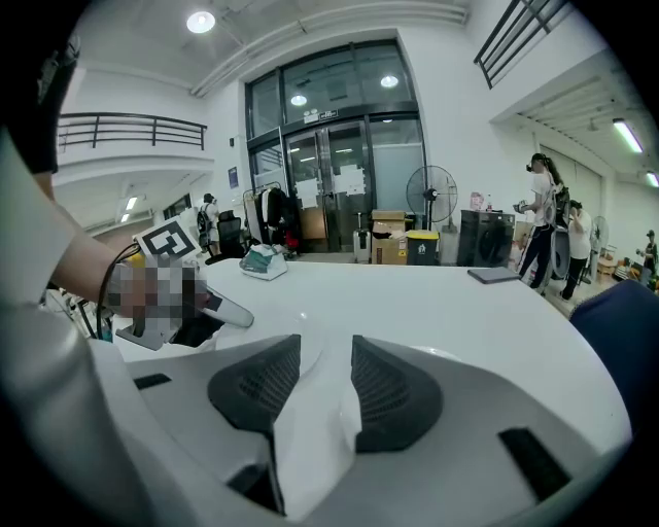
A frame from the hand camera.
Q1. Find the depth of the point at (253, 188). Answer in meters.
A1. 3.106 m

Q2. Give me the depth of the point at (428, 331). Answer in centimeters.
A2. 20.0 cm

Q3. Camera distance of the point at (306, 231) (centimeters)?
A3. 320.3 cm

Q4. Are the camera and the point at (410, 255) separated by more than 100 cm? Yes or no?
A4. Yes

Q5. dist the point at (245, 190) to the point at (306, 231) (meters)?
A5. 1.598 m

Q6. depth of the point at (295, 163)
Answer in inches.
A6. 108.5 in

